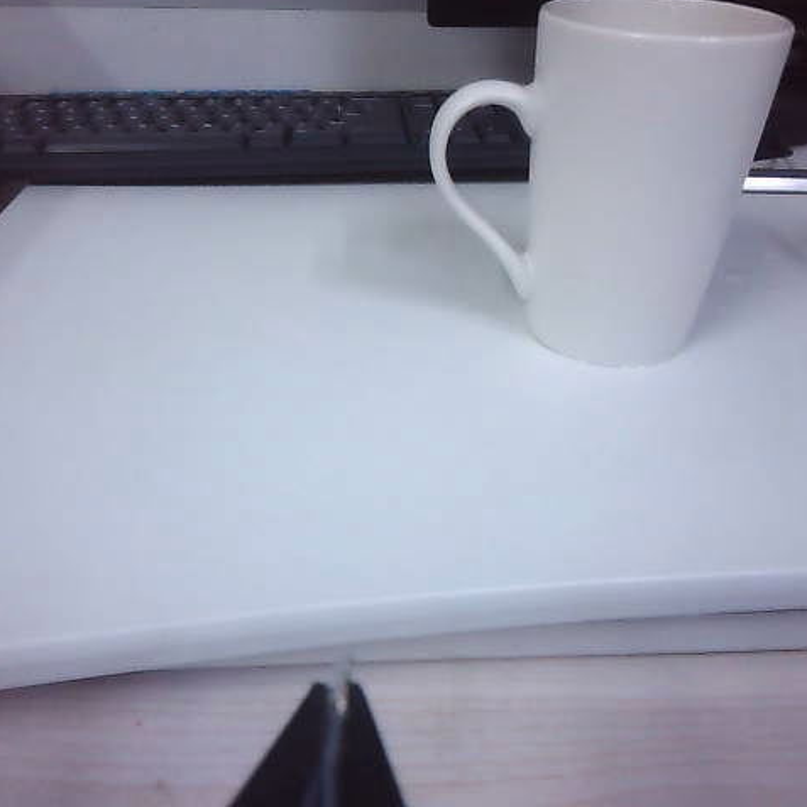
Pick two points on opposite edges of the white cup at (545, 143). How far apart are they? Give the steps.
Actual span ~ 11.2 cm
Endpoints: (439, 108), (736, 207)
Span in the image = sqrt((736 - 439)**2 + (207 - 108)**2) = 313 px
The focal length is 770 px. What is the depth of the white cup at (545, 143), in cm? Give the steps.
Distance from the camera = focal length * actual span / span in the image = 770 * 11.2 / 313 = 27.6 cm
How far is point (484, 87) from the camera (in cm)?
27.4
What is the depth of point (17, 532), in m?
0.231
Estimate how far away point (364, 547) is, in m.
0.229
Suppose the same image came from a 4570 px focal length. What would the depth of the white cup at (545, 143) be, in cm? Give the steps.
Distance from the camera = focal length * actual span / span in the image = 4570 * 11.2 / 313 = 163.5 cm
